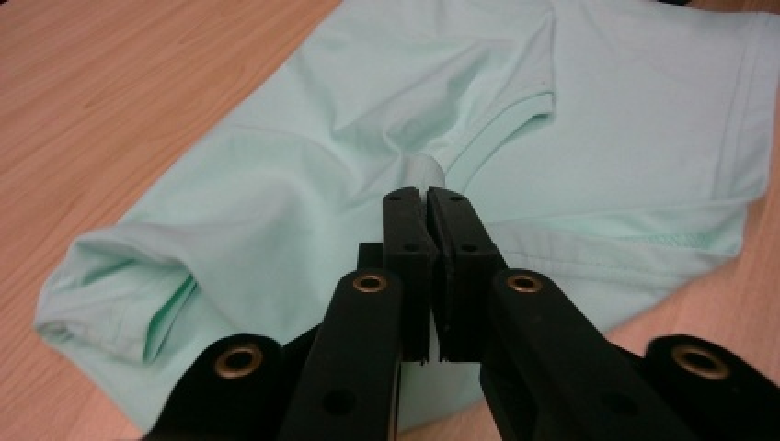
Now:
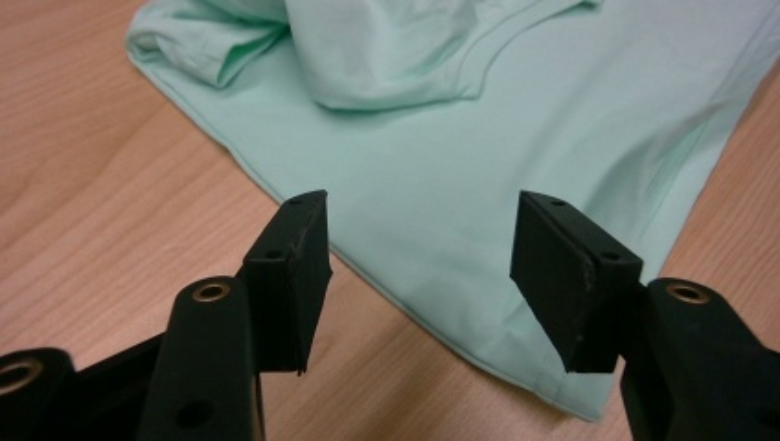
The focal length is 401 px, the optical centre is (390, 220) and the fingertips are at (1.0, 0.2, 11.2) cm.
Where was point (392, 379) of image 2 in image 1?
out of view
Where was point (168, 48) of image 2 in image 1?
[81, 334]
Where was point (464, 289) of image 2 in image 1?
out of view
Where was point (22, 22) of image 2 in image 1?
out of view
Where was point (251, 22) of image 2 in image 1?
[167, 266]
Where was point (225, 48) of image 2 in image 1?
[145, 323]
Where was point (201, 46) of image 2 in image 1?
[117, 326]
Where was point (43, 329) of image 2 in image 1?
out of view
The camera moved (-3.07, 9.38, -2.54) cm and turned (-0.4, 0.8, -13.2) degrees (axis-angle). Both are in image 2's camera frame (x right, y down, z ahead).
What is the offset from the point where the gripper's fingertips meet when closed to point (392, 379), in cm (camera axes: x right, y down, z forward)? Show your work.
Match in image 1: out of view, so can't triangulate
Estimated depth ≈ 12.9 cm
Right of the camera = (x − centre x) × depth ÷ focal length = (392 − 390) × 12.9 ÷ 401 = 0.1 cm
Down from the camera = (y − centre y) × depth ÷ focal length = (379 − 220) × 12.9 ÷ 401 = 5.1 cm
From the fingertips = (right, down, depth) − fingertips = (0.1, 5.1, 12.9) − (1.0, 0.2, 11.2) = (-0.9, 4.9, 1.7) cm
Between the fingers? no
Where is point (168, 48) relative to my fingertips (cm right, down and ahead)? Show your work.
Match in image 1: (81, 334)
Lens distortion: small
Corrected for the turn = (81, 334) rotated by (0.4, -0.8, 13.2) degrees = (55, 257)
Parallax in y = 257 − 48 = 209 px
Pixels from centre = 257 − 220 = 37 px
Depth = (focal length × move down − pixels from centre × move ahead) ÷ parallax = (401 × 9.38 − 37 × (-2.54)) ÷ 209 = (3761.38 − (-93.98)) ÷ 209 = 3855.36 ÷ 209 = 18.4 cm
Right of the camera ≈ -10.3 cm
Down from the camera ≈ -8.0 cm
From the fingertips = (right, down, depth) − fingertips = (-10.3, -8.0, 18.4) − (1.0, 0.2, 11.2) = (-11.3, -8.2, 7.2) cm
Between the fingers? no
